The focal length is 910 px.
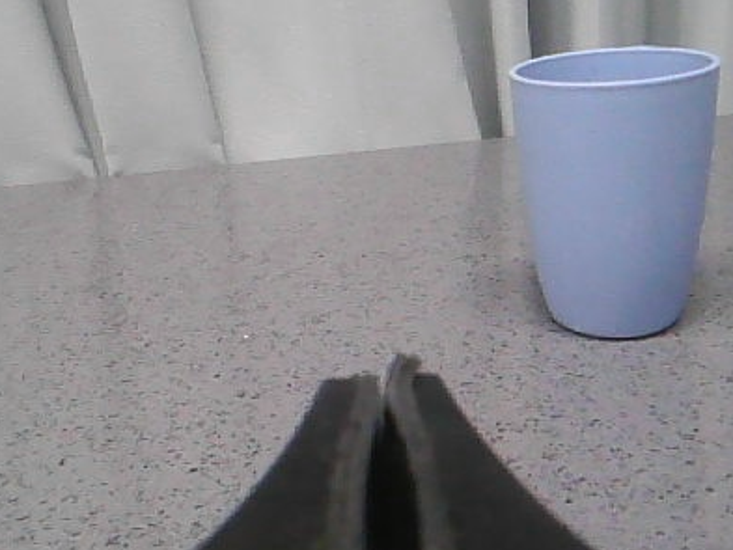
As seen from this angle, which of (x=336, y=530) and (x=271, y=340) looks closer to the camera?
(x=336, y=530)

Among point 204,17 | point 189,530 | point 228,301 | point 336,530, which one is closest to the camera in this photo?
point 336,530

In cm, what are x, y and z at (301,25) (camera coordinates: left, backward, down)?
(4.8, -66.1, -18.3)

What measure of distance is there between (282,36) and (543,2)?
0.654 ft

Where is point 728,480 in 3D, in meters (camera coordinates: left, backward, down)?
(-0.107, -0.275, 0.060)

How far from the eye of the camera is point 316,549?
0.253 ft

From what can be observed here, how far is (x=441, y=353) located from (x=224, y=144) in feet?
1.251

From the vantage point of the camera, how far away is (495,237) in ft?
1.608

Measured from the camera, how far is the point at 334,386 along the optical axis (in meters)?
0.117

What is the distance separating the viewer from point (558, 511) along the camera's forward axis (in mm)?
269

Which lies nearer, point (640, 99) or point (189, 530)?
point (189, 530)

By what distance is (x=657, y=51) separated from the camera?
0.371 metres

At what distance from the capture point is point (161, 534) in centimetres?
27.7

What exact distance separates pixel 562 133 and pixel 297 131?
387 mm

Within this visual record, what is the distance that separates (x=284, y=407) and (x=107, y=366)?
0.299 ft

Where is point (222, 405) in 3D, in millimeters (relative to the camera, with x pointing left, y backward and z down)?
(53, -345, 48)

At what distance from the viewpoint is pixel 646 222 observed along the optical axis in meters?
0.336

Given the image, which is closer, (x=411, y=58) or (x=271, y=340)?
(x=271, y=340)

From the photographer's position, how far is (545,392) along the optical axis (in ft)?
1.090

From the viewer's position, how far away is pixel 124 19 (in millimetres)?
642

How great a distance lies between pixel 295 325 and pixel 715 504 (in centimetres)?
19.7

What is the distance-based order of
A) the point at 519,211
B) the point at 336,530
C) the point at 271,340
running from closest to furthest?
the point at 336,530, the point at 271,340, the point at 519,211

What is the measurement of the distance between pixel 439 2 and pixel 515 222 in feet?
0.733
